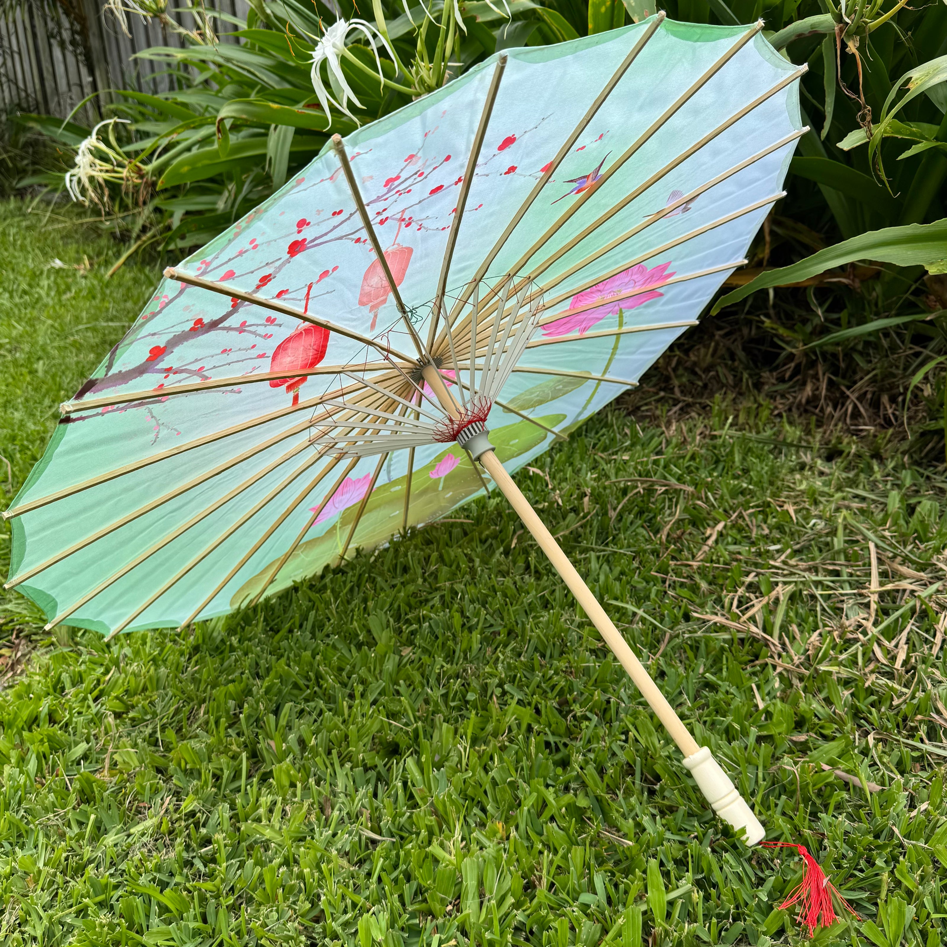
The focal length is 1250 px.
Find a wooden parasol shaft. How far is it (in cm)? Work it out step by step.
Pixel: (572, 578)
Opposite edges: (424, 367), (691, 754)
Span in pixels = √((691 − 424)² + (754 − 367)²) = 470 px
True span ≈ 39.2 cm
Depth = focal length × true span / span in pixels = 1250 × 39.2 / 470 = 104.3 cm
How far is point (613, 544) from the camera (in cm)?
143.6
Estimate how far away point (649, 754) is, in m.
1.13
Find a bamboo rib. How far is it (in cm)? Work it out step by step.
Pixel: (176, 453)
Opposite edges: (3, 515), (358, 387)
Span in pixels = √((358 − 3)² + (515 − 387)²) = 377 px
True span ≈ 29.6 cm
Depth = focal length × true span / span in pixels = 1250 × 29.6 / 377 = 98.1 cm
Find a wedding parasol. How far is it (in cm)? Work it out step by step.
Pixel: (413, 332)
Opposite edges: (27, 594), (799, 71)
Span in pixels = √((799 − 27)² + (594 − 71)²) = 932 px
True span ≈ 76.8 cm
Depth = focal length × true span / span in pixels = 1250 × 76.8 / 932 = 103.0 cm
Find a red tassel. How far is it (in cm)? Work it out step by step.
Pixel: (813, 892)
Opposite edges: (785, 842), (829, 925)
Span in pixels = √((829 − 785)² + (925 − 842)²) = 94 px
True span ≈ 7.5 cm
Depth = focal length × true span / span in pixels = 1250 × 7.5 / 94 = 99.7 cm
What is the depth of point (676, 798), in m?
1.09
